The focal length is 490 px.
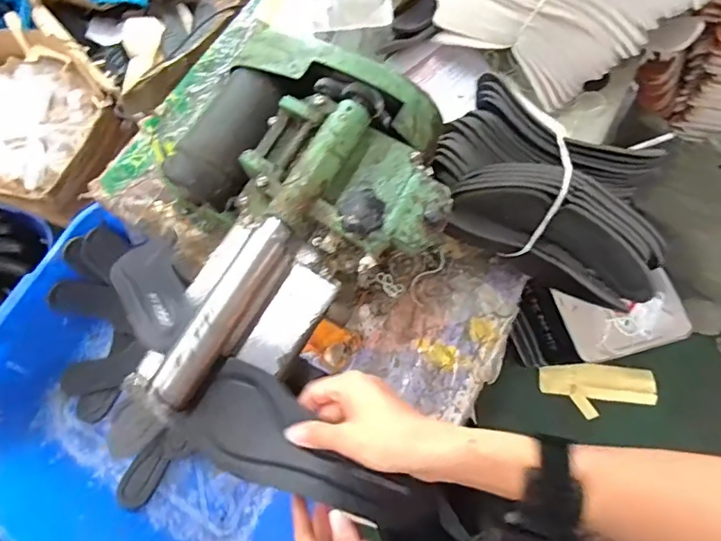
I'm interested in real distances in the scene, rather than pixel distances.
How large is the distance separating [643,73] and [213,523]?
1.04m

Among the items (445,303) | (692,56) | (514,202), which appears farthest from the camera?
(692,56)

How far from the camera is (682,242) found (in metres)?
1.13

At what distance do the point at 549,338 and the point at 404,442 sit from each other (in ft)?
2.79

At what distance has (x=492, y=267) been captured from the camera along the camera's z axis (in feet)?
2.27

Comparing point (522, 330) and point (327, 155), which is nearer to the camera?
point (327, 155)

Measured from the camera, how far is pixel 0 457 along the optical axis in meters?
0.75

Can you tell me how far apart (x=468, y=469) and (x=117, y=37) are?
3.913ft

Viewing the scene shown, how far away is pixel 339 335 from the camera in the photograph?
663 mm

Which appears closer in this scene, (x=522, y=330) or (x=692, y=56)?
(x=692, y=56)

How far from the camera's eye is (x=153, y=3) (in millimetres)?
1131

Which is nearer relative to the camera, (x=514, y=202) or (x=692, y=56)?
(x=514, y=202)

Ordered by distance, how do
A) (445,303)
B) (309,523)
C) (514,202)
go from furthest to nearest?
(445,303) > (514,202) > (309,523)

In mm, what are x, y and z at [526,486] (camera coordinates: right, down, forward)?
(104, 136, 352)

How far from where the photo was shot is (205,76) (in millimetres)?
728

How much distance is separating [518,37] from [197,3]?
935mm

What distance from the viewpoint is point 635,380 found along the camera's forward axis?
4.447 ft

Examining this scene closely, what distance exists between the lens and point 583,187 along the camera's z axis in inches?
22.16

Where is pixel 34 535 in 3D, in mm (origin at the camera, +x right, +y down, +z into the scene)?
(-471, 377, 699)

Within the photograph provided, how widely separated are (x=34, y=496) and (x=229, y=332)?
1.957ft

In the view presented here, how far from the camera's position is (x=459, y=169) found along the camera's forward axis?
1.958ft

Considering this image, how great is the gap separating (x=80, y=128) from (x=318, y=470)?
1.01 metres

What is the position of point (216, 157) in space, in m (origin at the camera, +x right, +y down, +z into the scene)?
(-0.157, -0.124, 0.502)
